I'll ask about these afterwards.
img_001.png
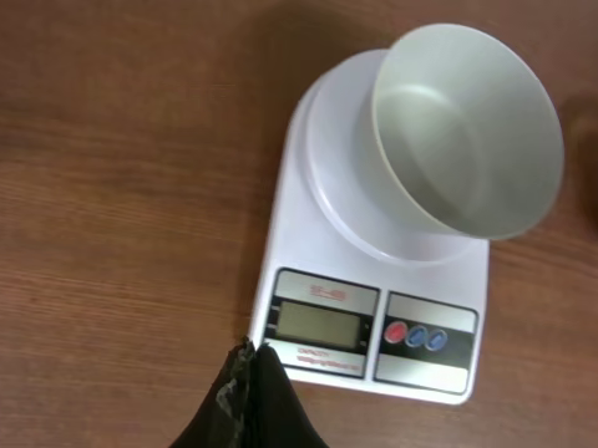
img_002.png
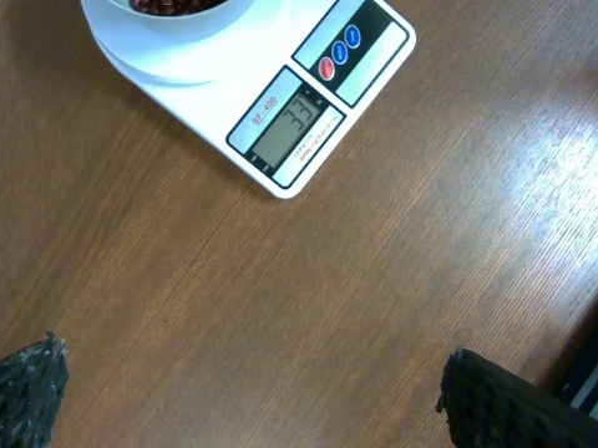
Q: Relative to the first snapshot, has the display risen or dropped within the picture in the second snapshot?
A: risen
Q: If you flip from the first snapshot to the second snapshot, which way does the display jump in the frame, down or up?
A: up
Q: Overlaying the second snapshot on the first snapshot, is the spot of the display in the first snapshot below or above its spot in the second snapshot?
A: below
